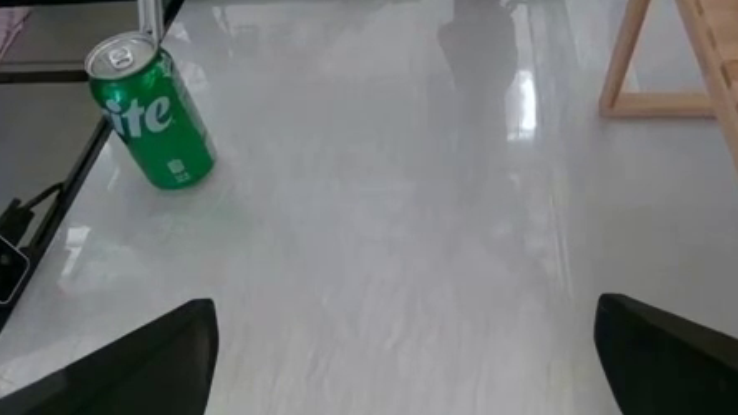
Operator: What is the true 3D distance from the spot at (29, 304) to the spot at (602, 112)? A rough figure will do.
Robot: approx. 517 millimetres
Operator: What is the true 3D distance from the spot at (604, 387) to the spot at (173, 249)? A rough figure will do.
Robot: approx. 341 millimetres
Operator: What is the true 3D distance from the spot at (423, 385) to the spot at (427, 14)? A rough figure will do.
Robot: approx. 436 millimetres
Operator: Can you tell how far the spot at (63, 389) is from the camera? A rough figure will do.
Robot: approx. 67 millimetres
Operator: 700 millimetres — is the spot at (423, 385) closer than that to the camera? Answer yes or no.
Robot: yes
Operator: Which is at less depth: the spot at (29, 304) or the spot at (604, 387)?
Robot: the spot at (604, 387)
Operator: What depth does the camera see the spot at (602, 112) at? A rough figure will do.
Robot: approx. 491 millimetres
